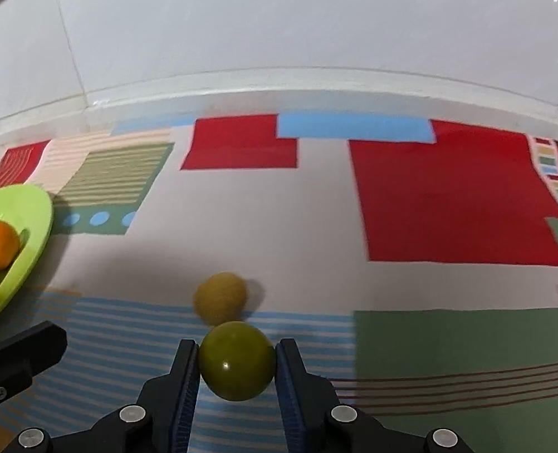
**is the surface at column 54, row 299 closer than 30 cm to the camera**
Yes

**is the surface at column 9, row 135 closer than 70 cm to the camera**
Yes

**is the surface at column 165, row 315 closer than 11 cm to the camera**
No

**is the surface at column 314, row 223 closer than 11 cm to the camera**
No

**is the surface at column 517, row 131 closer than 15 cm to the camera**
No

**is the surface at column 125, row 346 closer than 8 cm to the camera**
No

